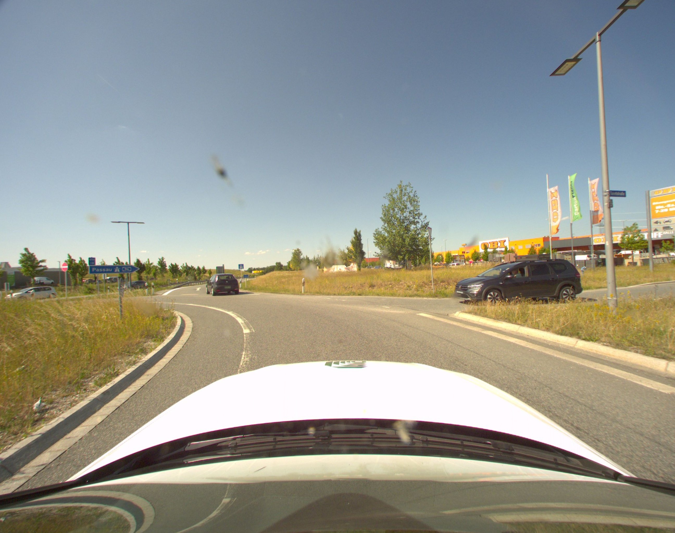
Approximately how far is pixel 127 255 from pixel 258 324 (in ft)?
85.8

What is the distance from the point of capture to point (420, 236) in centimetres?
3122

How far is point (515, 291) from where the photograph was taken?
932 cm

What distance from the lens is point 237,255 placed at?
44128mm

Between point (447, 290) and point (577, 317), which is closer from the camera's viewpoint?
point (577, 317)

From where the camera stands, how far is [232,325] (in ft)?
22.5

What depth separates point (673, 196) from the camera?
21.1 metres

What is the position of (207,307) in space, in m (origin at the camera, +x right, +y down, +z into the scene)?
(-5.79, 1.80, 10.85)

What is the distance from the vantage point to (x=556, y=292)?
938 centimetres

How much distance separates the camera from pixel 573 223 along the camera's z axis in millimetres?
24747

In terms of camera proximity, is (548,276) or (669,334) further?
(548,276)

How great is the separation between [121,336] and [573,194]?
112 ft

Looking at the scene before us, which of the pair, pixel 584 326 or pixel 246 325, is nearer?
pixel 584 326

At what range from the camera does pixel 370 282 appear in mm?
17752

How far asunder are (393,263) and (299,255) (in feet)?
90.5

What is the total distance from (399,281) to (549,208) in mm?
18129

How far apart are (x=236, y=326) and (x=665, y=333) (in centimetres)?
864

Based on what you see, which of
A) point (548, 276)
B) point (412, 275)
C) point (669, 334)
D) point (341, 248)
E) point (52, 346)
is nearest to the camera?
point (669, 334)

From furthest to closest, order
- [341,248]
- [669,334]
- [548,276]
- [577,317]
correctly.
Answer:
[341,248] > [548,276] > [577,317] > [669,334]

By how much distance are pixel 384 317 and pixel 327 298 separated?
5.68 meters

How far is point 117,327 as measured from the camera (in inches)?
206

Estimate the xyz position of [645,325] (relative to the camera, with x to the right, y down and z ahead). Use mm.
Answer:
(5597, 1109, 4662)

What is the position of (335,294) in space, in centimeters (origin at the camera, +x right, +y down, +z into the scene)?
(-38, 166, 1423)
